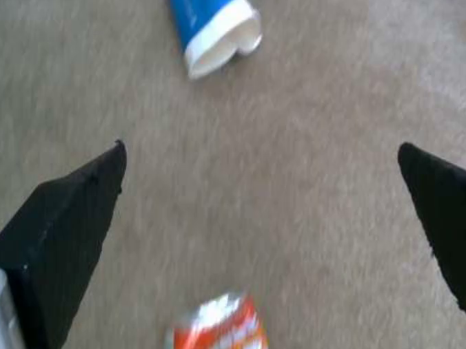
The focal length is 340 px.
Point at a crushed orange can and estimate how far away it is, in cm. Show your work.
Position in the image: (220, 340)
Edges: (166, 336), (266, 332)
Size in pixels = √((266 − 166)² + (336 − 332)²) = 100 px
Real size ≈ 8.0 cm
Distance = focal length × real size / size in pixels = 340 × 8.0 / 100 = 27.2 cm
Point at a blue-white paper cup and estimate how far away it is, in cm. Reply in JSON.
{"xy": [209, 12], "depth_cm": 37.4}
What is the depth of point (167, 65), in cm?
39.8
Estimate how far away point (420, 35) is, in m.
0.511
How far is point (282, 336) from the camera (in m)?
0.306
